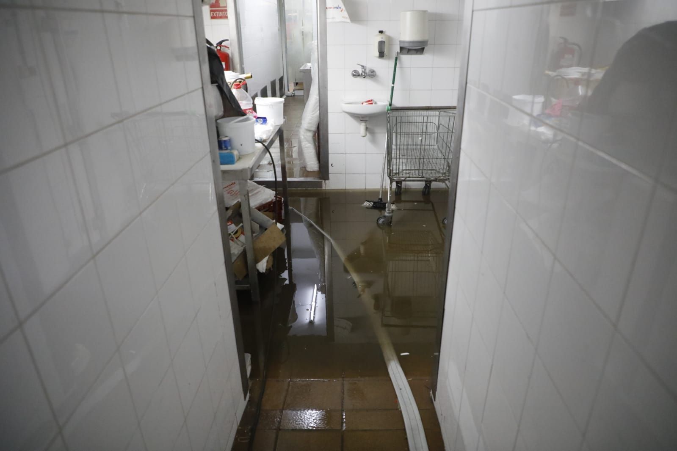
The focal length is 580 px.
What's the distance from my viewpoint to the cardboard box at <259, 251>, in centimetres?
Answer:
345.2
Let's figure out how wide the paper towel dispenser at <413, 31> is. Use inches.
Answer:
8.2
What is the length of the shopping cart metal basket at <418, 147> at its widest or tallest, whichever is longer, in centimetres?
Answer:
97.5
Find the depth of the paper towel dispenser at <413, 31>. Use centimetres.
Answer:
436.2
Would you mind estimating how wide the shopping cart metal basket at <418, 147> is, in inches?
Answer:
21.4
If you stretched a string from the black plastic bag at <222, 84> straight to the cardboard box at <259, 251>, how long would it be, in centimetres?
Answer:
99.5
